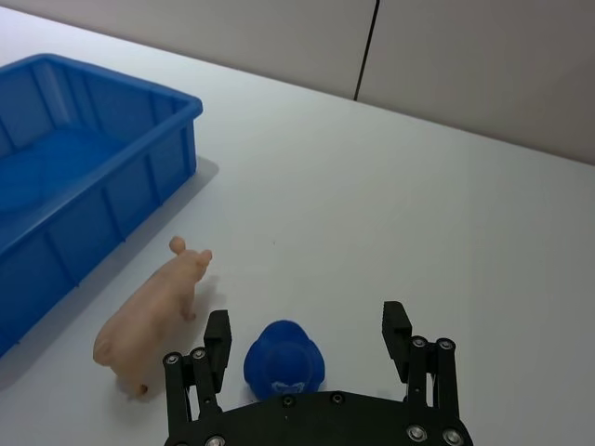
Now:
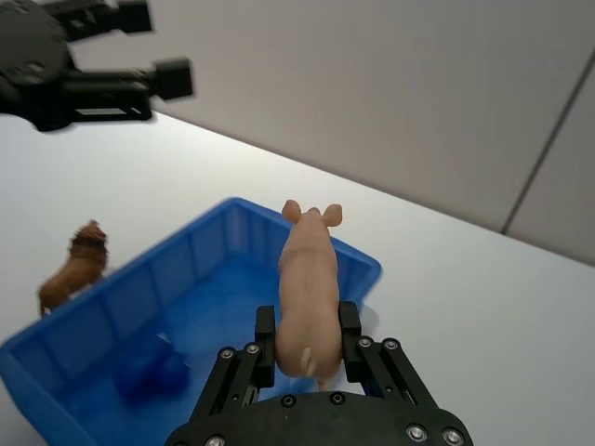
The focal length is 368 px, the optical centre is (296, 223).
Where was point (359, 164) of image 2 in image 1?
[214, 45]
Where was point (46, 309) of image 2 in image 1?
out of view
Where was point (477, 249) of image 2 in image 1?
[326, 112]
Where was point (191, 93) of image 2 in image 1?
out of view
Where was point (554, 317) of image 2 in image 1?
[386, 157]
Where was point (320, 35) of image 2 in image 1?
out of view
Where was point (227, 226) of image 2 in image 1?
[43, 89]
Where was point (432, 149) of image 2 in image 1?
[278, 16]
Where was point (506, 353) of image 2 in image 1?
[338, 186]
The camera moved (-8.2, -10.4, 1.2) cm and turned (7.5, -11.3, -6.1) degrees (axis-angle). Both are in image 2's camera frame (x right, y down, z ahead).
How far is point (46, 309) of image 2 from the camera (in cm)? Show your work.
Same point in image 1: out of view, so can't triangulate
Depth by eye ≈ 31.1 cm
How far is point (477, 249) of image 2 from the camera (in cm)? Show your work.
Same point in image 1: (326, 112)
Lens distortion: small
Without the rotation = (326, 112) rotated by (-7.5, 11.3, 6.1) degrees = (409, 167)
Shift in y = 167 - 249 = -82 px
Pixels from centre = 167 - 223 = -56 px
Depth = (focal length × move down - pixels from centre × move ahead) / shift = (368 × (-10.4) - (-56) × 1.2) / (-82) = (-3827.2 - (-67.2)) / (-82) = -3760 / (-82) = 45.9 cm
